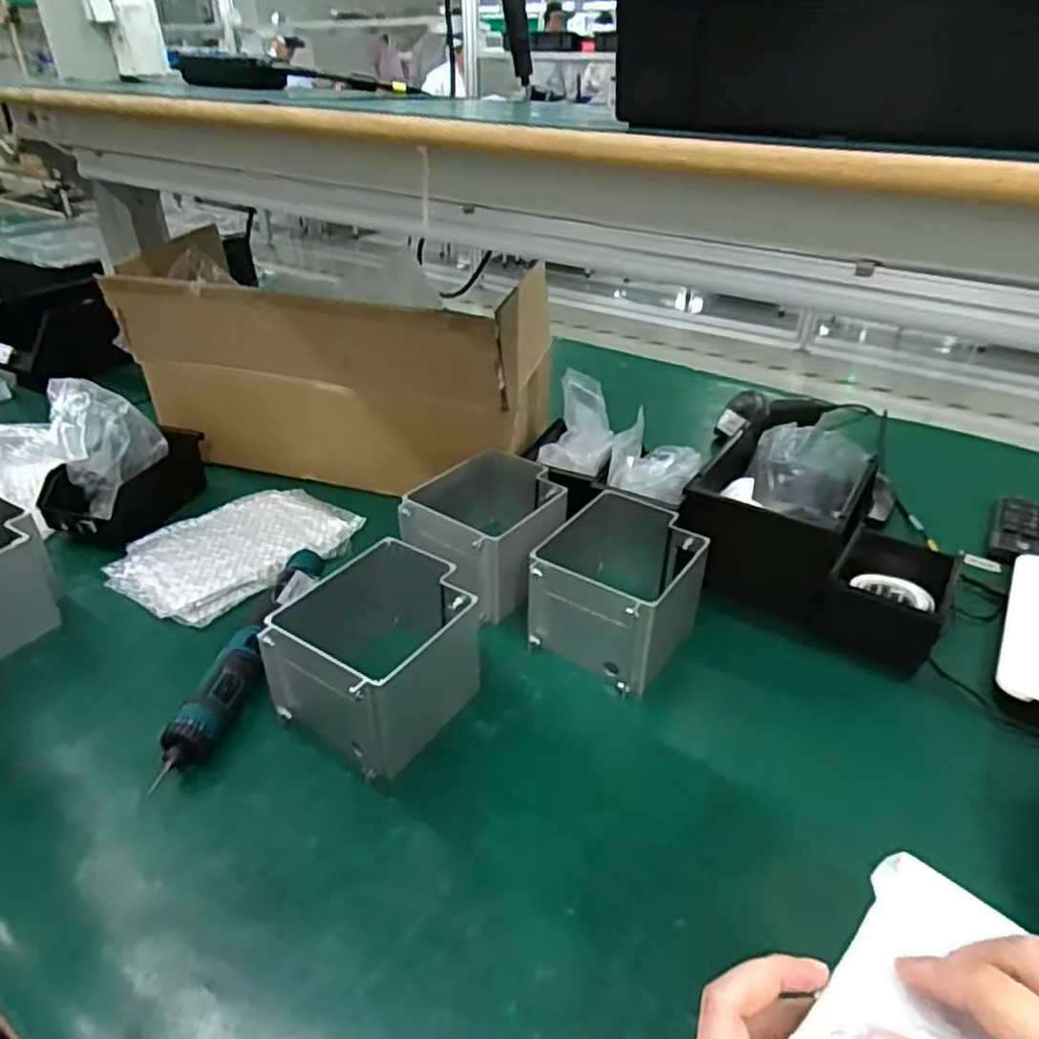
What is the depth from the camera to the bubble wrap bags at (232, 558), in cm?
81.0
